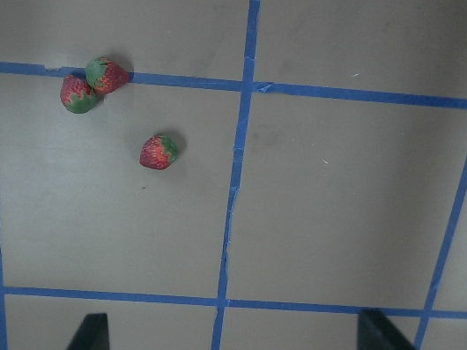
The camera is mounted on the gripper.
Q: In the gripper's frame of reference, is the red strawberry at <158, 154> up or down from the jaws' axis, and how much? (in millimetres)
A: 52 millimetres up
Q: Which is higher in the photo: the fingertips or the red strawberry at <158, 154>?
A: the red strawberry at <158, 154>
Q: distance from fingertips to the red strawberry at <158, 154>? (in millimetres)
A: approximately 232 millimetres
